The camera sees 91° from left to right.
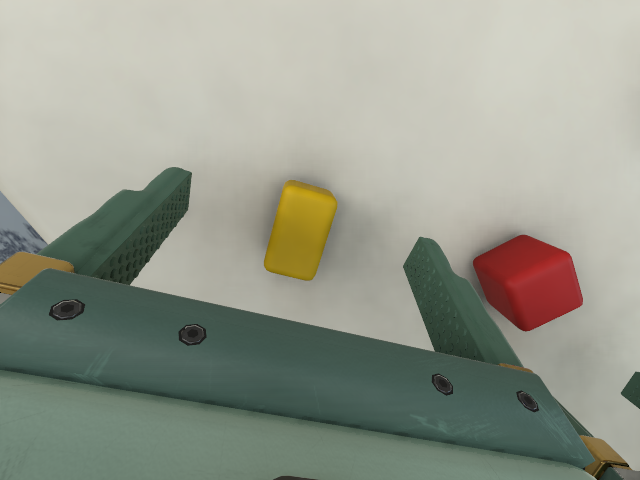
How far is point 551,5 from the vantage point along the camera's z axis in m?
0.168

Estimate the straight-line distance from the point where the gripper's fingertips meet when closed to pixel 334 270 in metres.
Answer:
0.062

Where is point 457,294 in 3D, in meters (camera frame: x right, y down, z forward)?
(0.053, 0.021, 0.121)

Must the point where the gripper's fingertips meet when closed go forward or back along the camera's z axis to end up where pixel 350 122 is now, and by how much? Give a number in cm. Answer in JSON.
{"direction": "forward", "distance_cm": 2.6}

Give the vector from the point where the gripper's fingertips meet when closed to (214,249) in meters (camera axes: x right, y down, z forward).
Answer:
(-0.059, 0.014, 0.042)

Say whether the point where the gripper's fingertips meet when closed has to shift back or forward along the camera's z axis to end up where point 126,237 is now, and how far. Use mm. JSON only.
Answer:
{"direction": "back", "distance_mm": 61}

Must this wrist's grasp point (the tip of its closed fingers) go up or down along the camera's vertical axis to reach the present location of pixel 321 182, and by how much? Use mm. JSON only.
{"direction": "up", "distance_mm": 26}

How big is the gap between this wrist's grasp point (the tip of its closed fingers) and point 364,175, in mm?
57

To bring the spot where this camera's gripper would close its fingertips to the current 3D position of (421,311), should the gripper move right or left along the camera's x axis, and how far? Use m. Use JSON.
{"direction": "right", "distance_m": 0.050}

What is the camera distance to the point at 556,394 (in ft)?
0.836

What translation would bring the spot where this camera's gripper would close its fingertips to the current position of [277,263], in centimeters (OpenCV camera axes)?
(-1.7, 2.1, 1.6)

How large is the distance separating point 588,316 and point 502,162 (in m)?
0.142

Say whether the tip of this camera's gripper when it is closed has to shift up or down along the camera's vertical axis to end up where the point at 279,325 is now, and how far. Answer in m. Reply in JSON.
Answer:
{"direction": "down", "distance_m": 0.026}

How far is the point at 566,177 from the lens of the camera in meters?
0.198

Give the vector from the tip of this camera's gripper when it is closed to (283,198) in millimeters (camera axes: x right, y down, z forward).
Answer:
(-12, -13, 7)

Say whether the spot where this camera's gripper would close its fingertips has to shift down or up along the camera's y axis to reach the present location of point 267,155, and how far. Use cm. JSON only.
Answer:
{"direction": "up", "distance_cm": 4.0}

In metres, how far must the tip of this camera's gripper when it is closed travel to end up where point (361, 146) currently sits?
0.063

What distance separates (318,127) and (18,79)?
154mm

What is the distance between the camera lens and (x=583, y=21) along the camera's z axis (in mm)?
171

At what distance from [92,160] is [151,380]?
17.3cm
